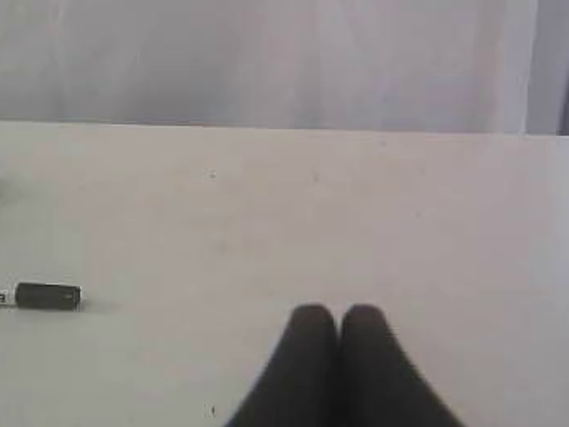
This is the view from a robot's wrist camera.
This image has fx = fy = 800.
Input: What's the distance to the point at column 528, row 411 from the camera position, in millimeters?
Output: The camera is 420 millimeters from the point at column 528, row 411.
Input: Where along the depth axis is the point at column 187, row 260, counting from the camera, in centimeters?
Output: That's 55.8 centimeters.
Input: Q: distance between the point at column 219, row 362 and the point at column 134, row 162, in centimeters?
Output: Roughly 30.1 centimeters in a straight line.
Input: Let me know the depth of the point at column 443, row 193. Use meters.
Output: Approximately 0.663 meters.
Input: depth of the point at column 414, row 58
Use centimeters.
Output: Estimated at 79.4 centimeters.
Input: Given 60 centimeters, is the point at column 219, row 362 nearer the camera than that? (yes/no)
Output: Yes.
